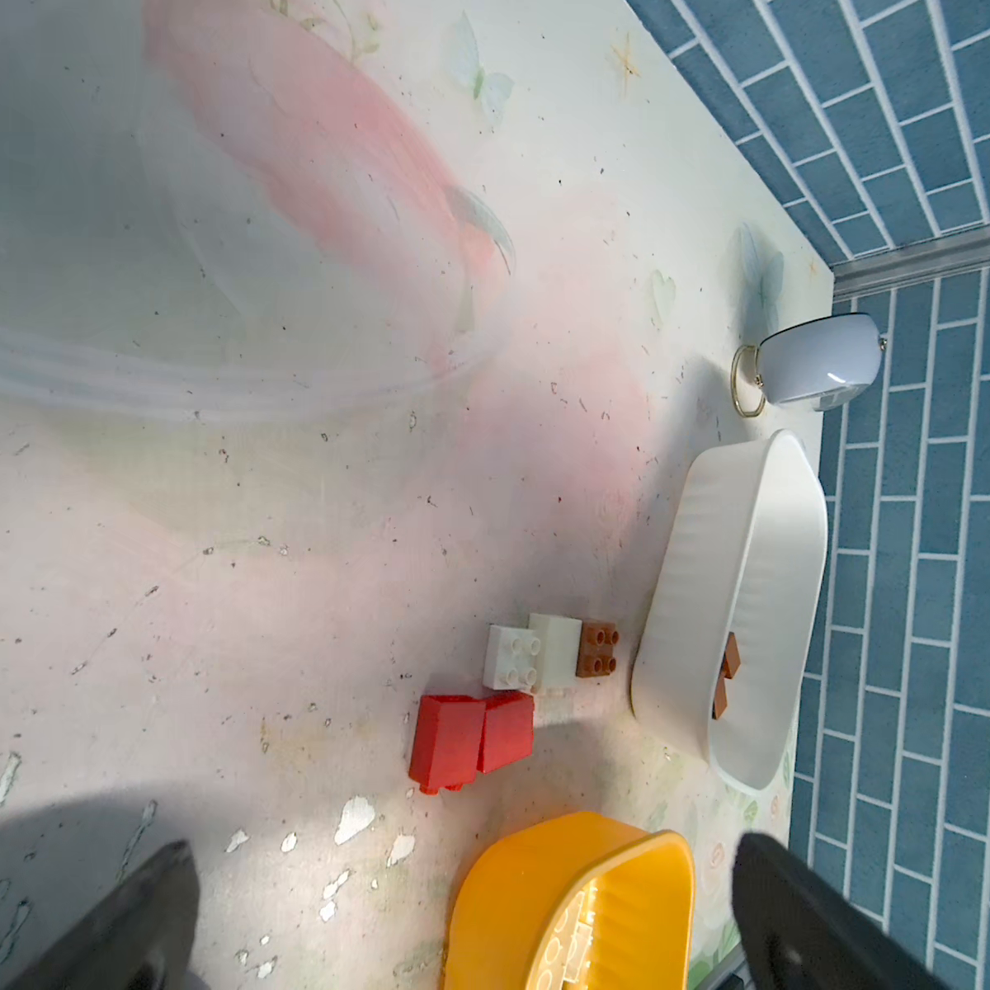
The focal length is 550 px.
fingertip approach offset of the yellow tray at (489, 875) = 5 inches
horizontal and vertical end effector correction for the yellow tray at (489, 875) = right: 1 inch, then down: 8 inches
